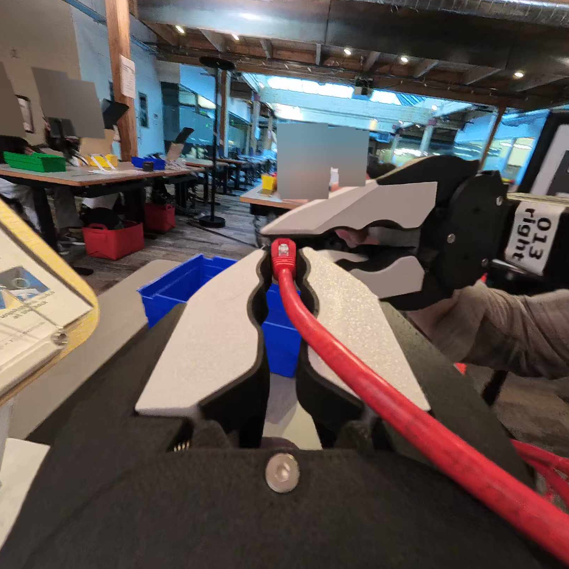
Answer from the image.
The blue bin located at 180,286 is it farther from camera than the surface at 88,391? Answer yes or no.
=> Yes
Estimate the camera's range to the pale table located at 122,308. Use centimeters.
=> 58.9cm
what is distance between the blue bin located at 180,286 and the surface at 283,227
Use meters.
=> 0.493m
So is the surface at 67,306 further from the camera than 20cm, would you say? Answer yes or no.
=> Yes
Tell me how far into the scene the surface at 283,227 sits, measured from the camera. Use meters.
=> 0.139m
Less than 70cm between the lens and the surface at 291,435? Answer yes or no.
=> Yes
